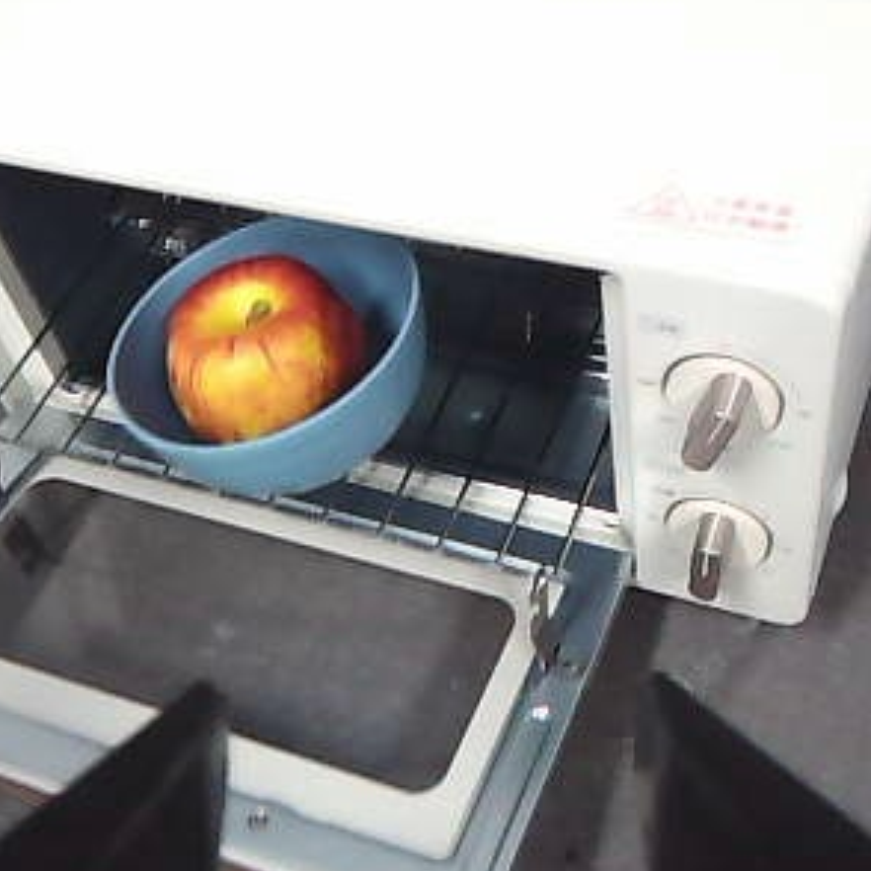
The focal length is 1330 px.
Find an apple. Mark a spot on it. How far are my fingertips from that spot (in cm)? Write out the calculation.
Where the fingertips would meet: at (434, 722), depth: about 12.3 cm
Apple: at (253, 348), depth: about 46.0 cm
Forward = object depth - fingertip depth = 46.0 - 12.3 = 33.7 cm
Right of the fingertips: about -6.0 cm
Down from the fingertips: about -4.8 cm
Total distance = sqrt(forward^2 + right^2 + down^2) = sqrt(33.7^2 + (-6.0)^2 + (-4.8)^2) = 34.6 cm
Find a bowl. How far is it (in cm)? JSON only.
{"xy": [342, 422], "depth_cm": 44.2}
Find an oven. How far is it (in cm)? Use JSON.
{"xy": [579, 78], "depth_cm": 43.6}
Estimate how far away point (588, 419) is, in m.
0.524
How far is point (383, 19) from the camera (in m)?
0.472
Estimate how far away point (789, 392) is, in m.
0.397
